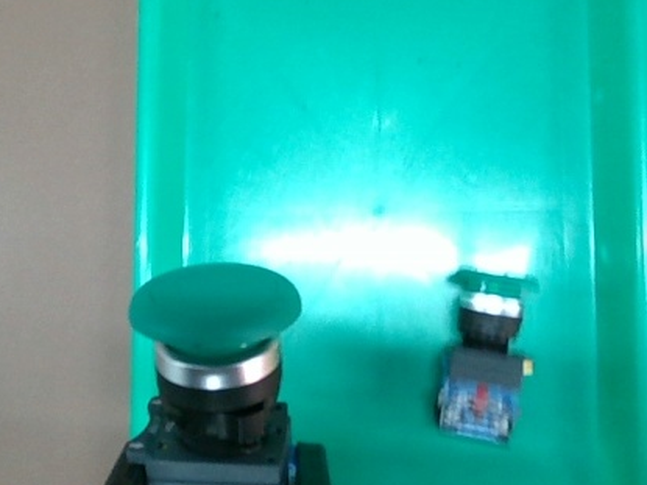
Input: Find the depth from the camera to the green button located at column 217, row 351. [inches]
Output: 4.9 in
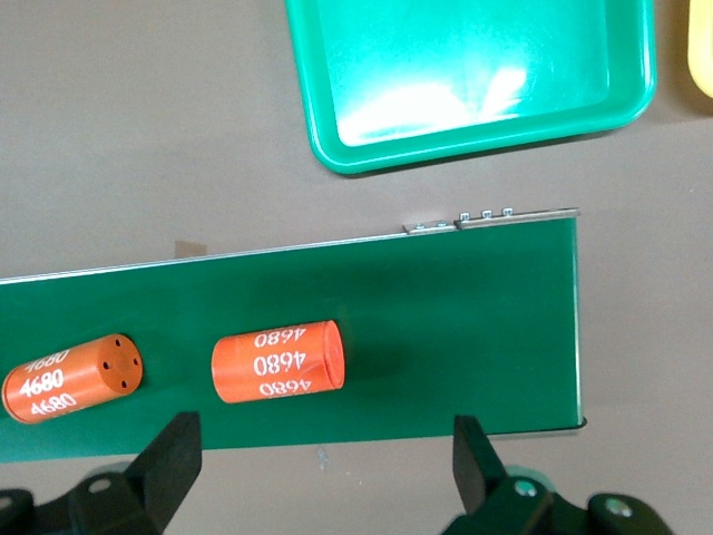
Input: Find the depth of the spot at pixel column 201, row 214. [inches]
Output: 14.7 in
